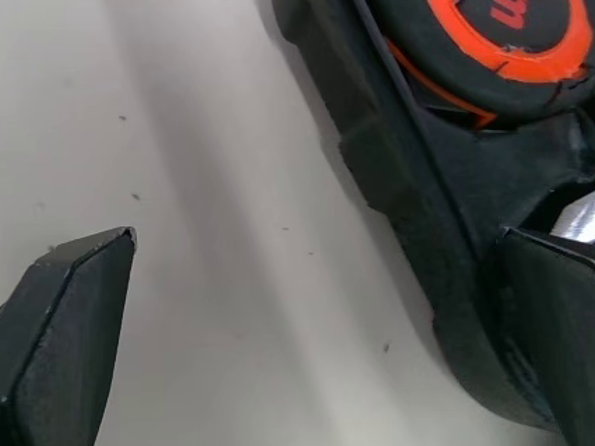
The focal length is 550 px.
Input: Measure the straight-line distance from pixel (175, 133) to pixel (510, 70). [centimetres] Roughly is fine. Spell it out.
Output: Seven centimetres
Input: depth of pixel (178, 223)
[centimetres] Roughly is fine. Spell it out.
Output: Eleven centimetres
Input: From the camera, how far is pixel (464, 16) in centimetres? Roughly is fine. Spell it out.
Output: Twelve centimetres
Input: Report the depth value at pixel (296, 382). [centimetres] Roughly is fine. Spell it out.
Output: Eleven centimetres
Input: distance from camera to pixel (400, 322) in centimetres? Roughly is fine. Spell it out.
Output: Twelve centimetres
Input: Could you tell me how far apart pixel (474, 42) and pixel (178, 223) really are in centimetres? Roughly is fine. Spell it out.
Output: Seven centimetres
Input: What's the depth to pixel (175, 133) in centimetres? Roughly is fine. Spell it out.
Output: Twelve centimetres
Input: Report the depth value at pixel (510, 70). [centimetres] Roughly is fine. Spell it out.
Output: Twelve centimetres
